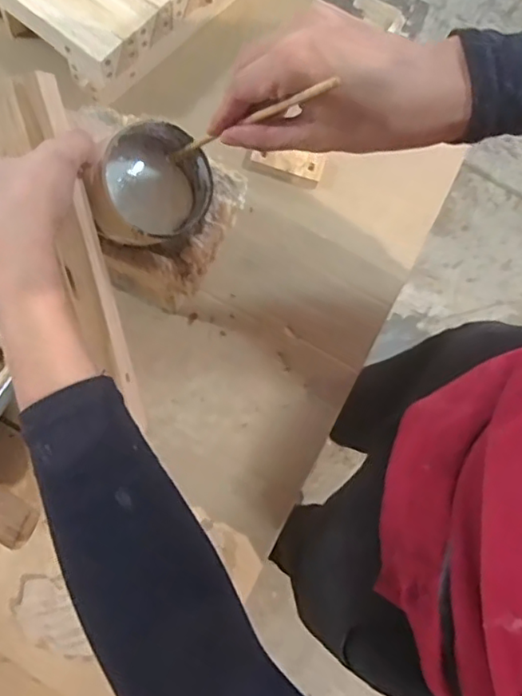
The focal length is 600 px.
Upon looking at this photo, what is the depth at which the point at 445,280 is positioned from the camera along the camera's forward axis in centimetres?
152.0

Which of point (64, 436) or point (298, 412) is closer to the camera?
point (64, 436)

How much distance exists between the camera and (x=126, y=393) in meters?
0.42

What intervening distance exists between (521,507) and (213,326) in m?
0.36

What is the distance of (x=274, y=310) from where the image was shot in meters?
0.61

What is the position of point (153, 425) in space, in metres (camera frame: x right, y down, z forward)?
(-0.103, 0.073, 0.573)

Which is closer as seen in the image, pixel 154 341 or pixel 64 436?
pixel 64 436

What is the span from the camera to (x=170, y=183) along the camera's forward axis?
0.43 m

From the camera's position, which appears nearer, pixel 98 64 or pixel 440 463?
pixel 440 463

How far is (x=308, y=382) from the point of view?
59.6 cm

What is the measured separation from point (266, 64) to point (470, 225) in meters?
1.35

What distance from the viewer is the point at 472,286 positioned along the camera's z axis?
152.3cm

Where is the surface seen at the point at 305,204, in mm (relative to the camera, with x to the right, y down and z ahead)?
(46, -151, 621)

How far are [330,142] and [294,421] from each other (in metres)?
0.32

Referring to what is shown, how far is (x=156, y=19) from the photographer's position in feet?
1.93

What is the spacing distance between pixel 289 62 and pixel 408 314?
48.85 inches

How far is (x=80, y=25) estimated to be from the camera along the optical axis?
1.834 ft

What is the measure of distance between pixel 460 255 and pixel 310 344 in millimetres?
1051

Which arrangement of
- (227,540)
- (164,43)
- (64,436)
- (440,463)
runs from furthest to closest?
(164,43)
(227,540)
(440,463)
(64,436)

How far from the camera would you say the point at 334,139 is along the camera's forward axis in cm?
32.2

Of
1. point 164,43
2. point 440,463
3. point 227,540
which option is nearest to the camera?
point 440,463

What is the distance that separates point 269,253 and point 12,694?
1.492 feet

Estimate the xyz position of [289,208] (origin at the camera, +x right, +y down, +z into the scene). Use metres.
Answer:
(0.029, -0.146, 0.619)
